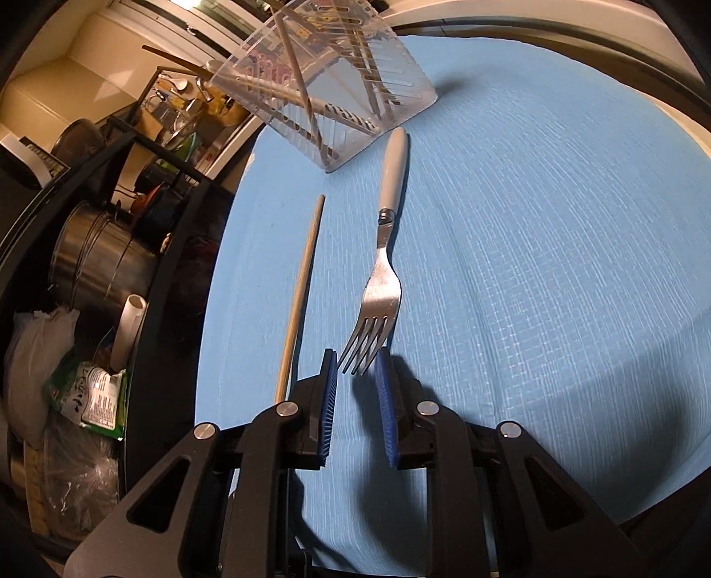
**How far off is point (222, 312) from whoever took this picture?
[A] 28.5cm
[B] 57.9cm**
A

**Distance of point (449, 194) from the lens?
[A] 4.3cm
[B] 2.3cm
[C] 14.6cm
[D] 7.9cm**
C

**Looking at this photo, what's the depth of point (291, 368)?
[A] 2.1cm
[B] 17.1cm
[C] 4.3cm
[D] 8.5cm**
B

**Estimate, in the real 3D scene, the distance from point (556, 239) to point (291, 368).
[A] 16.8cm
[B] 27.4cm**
A

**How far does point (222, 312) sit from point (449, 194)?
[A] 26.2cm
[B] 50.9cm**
A

